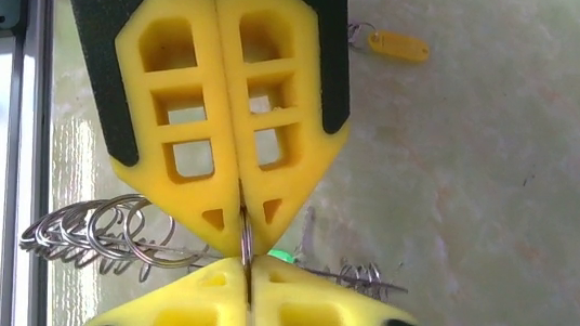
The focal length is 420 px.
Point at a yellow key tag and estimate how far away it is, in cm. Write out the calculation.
Location: (383, 41)
Endpoints: (367, 38), (428, 53)
Size in pixels = √((428 − 367)² + (53 − 38)²) = 63 px
Real size ≈ 4.9 cm
Depth = focal length × real size ÷ size in pixels = 420 × 4.9 ÷ 63 = 32.7 cm
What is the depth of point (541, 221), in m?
0.286
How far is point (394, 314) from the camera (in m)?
0.066
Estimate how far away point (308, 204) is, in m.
0.290
